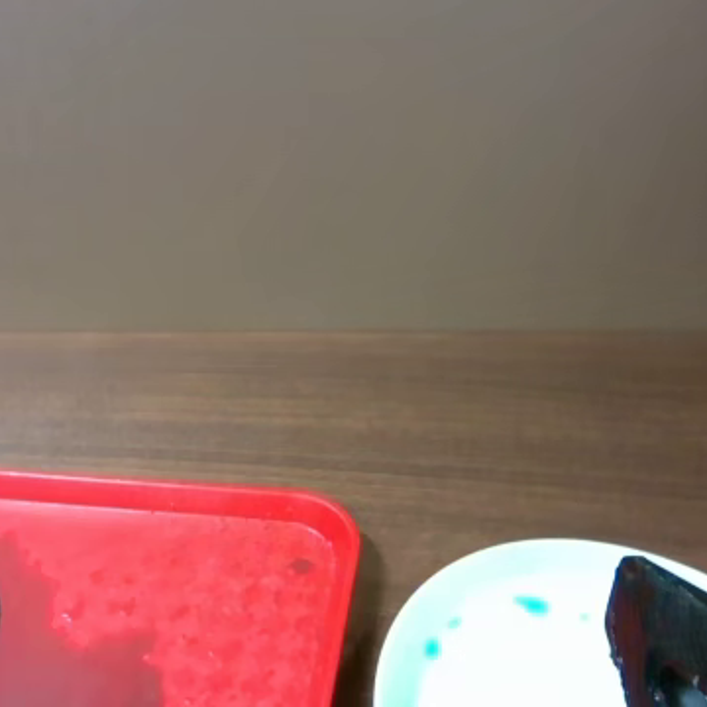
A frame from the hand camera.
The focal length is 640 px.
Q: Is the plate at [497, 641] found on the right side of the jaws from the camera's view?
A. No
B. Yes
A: B.
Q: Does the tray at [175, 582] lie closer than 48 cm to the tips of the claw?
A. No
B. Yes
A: B.
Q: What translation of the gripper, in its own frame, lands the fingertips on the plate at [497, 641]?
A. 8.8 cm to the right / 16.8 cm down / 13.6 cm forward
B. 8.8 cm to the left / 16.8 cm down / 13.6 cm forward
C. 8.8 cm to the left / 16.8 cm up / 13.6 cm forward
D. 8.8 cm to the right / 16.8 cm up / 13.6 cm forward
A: A.
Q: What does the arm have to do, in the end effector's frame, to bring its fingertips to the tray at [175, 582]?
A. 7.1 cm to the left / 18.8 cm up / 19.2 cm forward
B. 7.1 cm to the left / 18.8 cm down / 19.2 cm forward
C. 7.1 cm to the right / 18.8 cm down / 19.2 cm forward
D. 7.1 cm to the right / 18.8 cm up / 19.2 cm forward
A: B.
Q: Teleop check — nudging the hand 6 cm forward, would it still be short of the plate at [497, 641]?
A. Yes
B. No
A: A.
